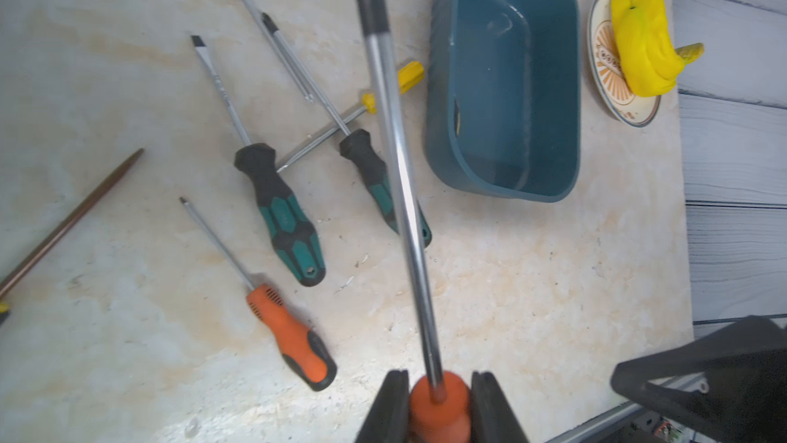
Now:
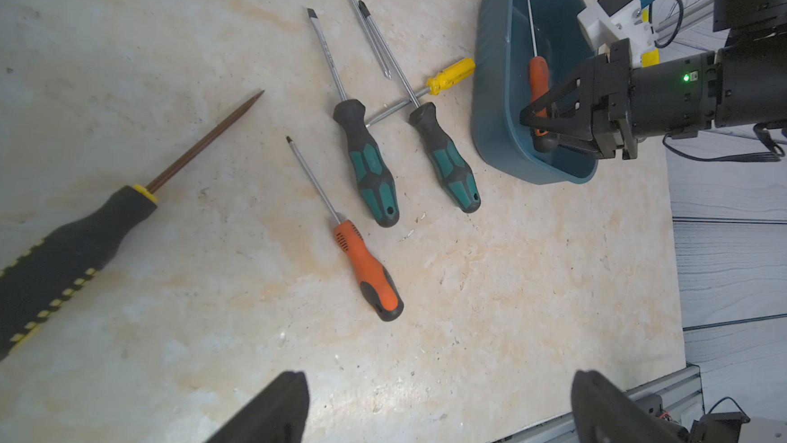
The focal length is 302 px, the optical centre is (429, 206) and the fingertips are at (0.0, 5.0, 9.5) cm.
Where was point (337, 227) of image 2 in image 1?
[249, 294]
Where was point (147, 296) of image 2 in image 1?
[15, 410]
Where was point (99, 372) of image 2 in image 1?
out of view
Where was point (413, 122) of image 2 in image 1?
[343, 153]
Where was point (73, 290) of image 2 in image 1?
out of view
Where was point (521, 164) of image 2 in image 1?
[480, 190]
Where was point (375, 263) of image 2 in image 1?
[298, 330]
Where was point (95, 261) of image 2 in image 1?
out of view
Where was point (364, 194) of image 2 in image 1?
[279, 253]
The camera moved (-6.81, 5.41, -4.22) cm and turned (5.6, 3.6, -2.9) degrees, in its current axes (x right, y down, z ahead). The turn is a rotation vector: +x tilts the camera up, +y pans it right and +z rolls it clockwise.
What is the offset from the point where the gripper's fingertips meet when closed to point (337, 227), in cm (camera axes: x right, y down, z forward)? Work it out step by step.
Same point in image 1: (249, 294)
Lens distortion: small
Without the rotation = (249, 294) rotated by (-5.6, -3.6, 2.9) degrees = (210, 321)
Shift in x = 210 - 337 = -127 px
Pixels from centre = 210 - 429 = -219 px
Depth = (focal length * move right - pixels from centre * move ahead) / shift = (302 * (-6.81) - (-219) * (-4.22)) / (-127) = (-2056.62 - 924.18) / (-127) = -2980.8 / (-127) = 23.5 cm
Right of the camera = (x - centre x) * depth / focal length = (337 - 429) * 23.5 / 302 = -7.2 cm
Down from the camera = (y - centre y) * depth / focal length = (227 - 206) * 23.5 / 302 = 1.6 cm
From the fingertips = (right, down, depth) - fingertips = (-7.2, 1.6, 23.5) - (0.0, 5.0, 9.5) = (-7.2, -3.4, 14.0) cm
Would closing now pinch that exact spot? no
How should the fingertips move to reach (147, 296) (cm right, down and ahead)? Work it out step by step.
Same point in image 1: (15, 410)
Lens distortion: small
Without the rotation = (15, 410) rotated by (-5.6, -3.6, 2.9) degrees = (-95, 454)
Shift in x = -95 - 147 = -242 px
Pixels from centre = -95 - 429 = -524 px
Depth = (focal length * move right - pixels from centre * move ahead) / shift = (302 * (-6.81) - (-524) * (-4.22)) / (-242) = (-2056.62 - 2211.28) / (-242) = -4267.9 / (-242) = 17.6 cm
Right of the camera ~ -16.5 cm
Down from the camera ~ 4.8 cm
From the fingertips = (right, down, depth) - fingertips = (-16.5, 4.8, 17.6) - (0.0, 5.0, 9.5) = (-16.5, -0.2, 8.1) cm
Would closing now pinch that exact spot? no
